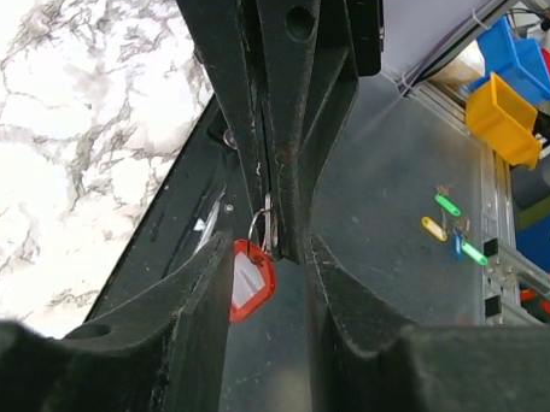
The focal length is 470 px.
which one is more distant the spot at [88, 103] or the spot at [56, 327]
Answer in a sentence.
Of the spot at [88, 103] and the spot at [56, 327], the camera is farther from the spot at [88, 103].
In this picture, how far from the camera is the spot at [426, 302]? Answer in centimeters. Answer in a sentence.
Along the camera's viewing axis, the spot at [426, 302] is 65.8 centimetres out.
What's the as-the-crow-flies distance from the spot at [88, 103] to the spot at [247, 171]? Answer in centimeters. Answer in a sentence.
As the crow flies, the spot at [88, 103] to the spot at [247, 171] is 42.2 centimetres.
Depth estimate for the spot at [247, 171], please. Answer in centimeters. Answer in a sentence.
The z-distance from the camera to the spot at [247, 171] is 15.4 centimetres.
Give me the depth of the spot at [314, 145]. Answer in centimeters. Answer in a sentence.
The distance between the lens and the spot at [314, 145] is 17.5 centimetres.
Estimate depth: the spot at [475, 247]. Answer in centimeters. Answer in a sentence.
Relative to the camera, the spot at [475, 247] sits at a depth of 77.4 centimetres.
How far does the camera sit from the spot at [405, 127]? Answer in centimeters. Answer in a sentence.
Along the camera's viewing axis, the spot at [405, 127] is 82.8 centimetres out.
